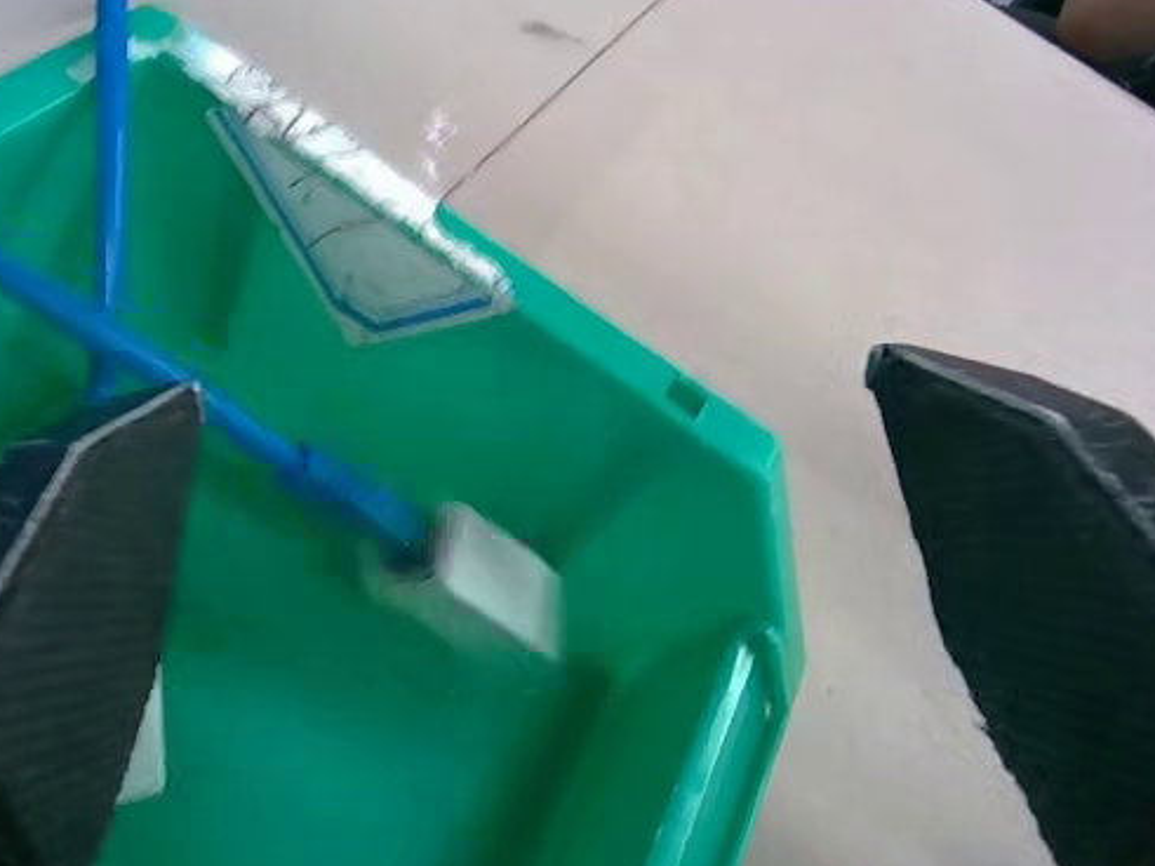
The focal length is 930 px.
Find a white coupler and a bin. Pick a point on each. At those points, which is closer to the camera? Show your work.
White coupler: pixel (492, 587), depth ≈ 18.5 cm
Bin: pixel (737, 561), depth ≈ 16.4 cm
Compare the depths: 16.4 < 18.5
Closer: bin
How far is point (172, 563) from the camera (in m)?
0.092
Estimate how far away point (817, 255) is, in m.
0.335
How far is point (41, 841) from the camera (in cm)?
6.3
